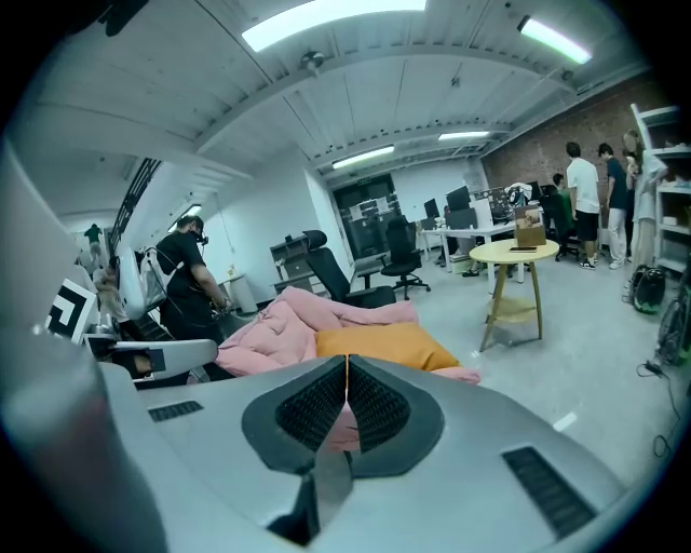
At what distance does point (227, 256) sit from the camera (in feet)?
9.342

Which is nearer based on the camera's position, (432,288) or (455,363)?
(455,363)

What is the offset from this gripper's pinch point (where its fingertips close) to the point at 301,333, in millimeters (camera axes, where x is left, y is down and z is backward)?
(188, 194, -563)

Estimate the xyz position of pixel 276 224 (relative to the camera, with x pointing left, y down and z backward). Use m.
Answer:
(1.179, -0.871, -2.568)

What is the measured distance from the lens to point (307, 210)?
2.473 meters

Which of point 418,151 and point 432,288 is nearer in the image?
point 432,288

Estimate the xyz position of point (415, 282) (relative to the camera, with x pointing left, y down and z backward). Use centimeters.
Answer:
(-100.0, 9.7, -230.7)

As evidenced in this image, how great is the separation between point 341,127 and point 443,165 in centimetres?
332.4

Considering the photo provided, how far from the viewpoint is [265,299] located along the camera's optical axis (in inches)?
114.79

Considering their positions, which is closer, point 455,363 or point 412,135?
point 455,363

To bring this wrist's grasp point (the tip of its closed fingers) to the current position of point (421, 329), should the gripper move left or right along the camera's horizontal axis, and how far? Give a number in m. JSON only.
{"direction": "right", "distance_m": 0.338}

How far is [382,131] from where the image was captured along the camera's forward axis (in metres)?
2.443

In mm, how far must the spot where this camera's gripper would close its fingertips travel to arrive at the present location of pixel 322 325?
724

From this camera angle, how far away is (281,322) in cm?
58.6

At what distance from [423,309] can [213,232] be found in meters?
4.009

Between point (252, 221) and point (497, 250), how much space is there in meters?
3.304

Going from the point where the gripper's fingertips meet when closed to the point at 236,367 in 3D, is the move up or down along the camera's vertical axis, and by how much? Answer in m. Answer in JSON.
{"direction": "down", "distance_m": 0.147}

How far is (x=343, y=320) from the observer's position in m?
0.837

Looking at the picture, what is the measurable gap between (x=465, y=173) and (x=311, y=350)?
5.700 meters

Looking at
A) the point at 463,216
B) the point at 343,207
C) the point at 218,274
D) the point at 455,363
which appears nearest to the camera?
the point at 455,363

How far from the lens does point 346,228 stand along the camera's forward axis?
467.0 centimetres

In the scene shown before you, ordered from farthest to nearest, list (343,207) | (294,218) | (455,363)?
(343,207) → (294,218) → (455,363)

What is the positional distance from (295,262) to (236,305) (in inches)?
61.08

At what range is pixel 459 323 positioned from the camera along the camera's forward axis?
4.407 feet

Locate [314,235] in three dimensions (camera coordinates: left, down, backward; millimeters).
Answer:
(276, -341, -1363)

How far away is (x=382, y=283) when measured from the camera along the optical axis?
2.996m

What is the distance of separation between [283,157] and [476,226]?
3.006 meters
